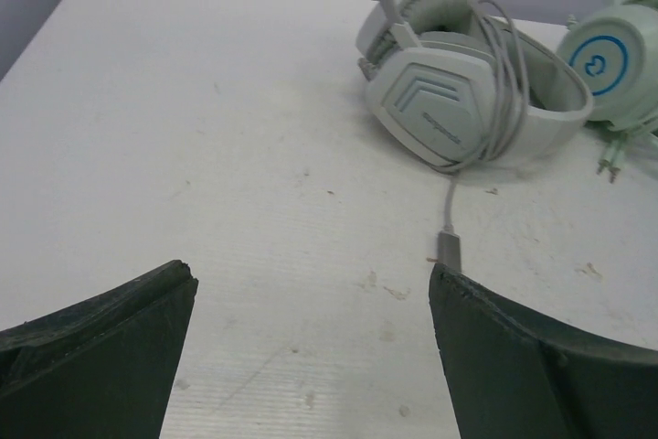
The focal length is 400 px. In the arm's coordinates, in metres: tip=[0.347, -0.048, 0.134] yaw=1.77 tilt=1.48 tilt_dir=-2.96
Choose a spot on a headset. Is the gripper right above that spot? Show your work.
Headset: pixel (637, 48)
Spot straight below the gripper: (294, 359)
Offset right in the image ≈ 0.272 m
Offset up in the image ≈ 0.238 m
Image right, in the arm's axes = (cos(yaw), sin(yaw)) = (cos(1.77), sin(1.77)) = (-0.198, 0.980)
Image up, in the arm's axes = (-sin(yaw), cos(yaw)) = (-0.980, -0.198)
Move = offset right × image right + offset up × image up = 0.272 × (-0.198, 0.980) + 0.238 × (-0.980, -0.198) = (-0.287, 0.219) m
New position = tip + move = (0.347, -0.048) + (-0.287, 0.219) = (0.060, 0.171) m
Distance to move = √((-0.287)² + 0.219²) = 0.361 m
Lined up (within 0.02 m)? 0.361 ≥ 0.02, so no
